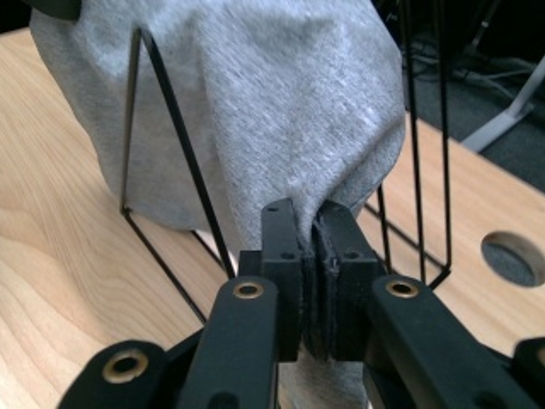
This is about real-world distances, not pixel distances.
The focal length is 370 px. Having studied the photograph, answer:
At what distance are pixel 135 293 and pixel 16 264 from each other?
88 millimetres

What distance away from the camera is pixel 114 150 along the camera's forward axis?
22.0cm

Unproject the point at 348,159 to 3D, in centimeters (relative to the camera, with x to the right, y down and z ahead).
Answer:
(2.1, -1.3, 10.4)

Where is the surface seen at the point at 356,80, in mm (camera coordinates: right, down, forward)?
(25, -37, 112)

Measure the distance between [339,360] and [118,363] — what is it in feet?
0.16

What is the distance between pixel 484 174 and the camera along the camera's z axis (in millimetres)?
338

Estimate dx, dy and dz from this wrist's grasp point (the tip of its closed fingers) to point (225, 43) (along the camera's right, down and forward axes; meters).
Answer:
(-0.025, -0.065, 0.021)

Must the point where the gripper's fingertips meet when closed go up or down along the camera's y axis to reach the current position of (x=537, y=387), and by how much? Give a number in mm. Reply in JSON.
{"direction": "down", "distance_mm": 19}

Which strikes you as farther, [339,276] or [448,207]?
[448,207]

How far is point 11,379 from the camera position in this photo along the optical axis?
20.9cm

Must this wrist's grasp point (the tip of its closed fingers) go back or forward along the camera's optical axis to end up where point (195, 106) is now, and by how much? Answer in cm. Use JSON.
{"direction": "forward", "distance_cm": 4.5}

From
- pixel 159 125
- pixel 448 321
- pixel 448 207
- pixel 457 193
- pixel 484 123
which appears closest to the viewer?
pixel 448 321

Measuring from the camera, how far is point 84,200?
29.1 centimetres

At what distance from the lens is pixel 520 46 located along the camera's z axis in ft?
5.46

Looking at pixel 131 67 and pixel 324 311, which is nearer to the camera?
pixel 324 311

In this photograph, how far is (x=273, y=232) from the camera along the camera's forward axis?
0.287ft

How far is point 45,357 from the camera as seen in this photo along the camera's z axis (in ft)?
0.71

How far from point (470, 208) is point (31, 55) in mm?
480

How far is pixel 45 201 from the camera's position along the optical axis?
287 millimetres

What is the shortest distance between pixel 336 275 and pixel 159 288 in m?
0.20

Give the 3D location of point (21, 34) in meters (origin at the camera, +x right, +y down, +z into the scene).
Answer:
(-0.298, -0.201, 0.435)

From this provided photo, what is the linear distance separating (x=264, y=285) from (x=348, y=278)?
19mm

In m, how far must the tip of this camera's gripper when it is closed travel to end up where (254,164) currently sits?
0.03

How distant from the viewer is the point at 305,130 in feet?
0.37

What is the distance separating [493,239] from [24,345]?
342 millimetres

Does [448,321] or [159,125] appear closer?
[448,321]

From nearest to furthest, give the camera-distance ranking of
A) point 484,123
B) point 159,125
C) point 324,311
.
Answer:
point 324,311 → point 159,125 → point 484,123
